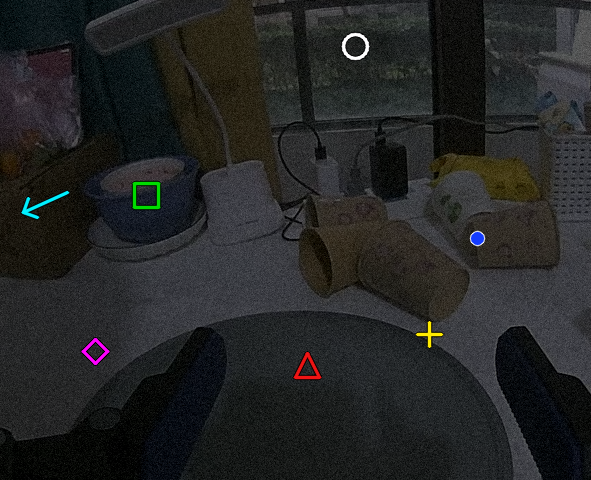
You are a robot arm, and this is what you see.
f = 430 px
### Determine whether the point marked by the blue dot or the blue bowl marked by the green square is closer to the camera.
the point marked by the blue dot

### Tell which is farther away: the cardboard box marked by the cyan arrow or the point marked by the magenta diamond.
the cardboard box marked by the cyan arrow

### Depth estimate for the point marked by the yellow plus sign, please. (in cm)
~35.2 centimeters

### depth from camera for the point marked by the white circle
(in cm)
~63.5 centimeters

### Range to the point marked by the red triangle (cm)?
~34.0 centimeters

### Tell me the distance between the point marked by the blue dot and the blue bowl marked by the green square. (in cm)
~38.2 centimeters

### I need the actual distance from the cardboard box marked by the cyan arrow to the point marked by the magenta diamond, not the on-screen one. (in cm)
~21.4 centimeters

